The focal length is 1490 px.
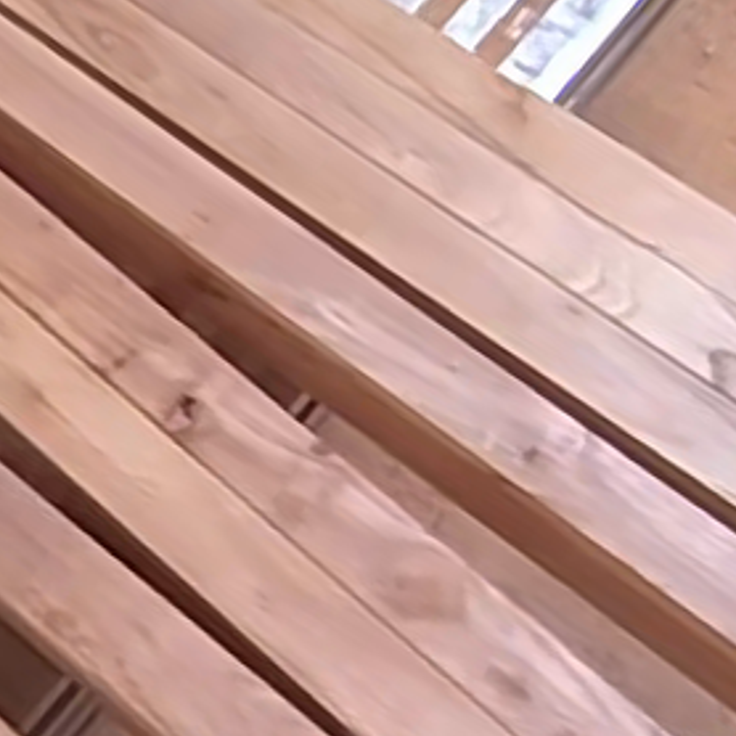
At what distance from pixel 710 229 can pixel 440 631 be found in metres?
0.22

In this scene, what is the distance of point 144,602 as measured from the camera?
0.57m

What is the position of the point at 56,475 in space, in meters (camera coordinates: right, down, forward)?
(-0.124, 0.043, 0.592)

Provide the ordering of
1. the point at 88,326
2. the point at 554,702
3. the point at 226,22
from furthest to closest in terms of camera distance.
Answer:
the point at 226,22 > the point at 88,326 > the point at 554,702

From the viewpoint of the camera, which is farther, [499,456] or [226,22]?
[226,22]

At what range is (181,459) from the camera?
601 mm

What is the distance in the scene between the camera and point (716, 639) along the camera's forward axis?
1.931 feet

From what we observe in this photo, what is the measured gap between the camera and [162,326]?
0.63 meters

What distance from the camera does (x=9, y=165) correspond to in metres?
0.66

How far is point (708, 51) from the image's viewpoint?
6.022 ft

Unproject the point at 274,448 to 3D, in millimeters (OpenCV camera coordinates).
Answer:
(-38, 32, 604)

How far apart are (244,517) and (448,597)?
0.09m

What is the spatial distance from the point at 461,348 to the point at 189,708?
186 millimetres

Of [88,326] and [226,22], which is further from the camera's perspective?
[226,22]

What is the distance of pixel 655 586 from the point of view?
23.38 inches

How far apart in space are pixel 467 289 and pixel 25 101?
0.22 m

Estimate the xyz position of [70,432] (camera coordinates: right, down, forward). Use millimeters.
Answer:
(-121, 26, 601)

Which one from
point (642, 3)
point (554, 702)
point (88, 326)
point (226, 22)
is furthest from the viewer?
point (642, 3)

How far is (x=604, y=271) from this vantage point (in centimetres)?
64.7

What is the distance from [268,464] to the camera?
0.60 meters

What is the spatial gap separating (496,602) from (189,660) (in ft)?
0.39

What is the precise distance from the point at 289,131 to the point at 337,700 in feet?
0.85
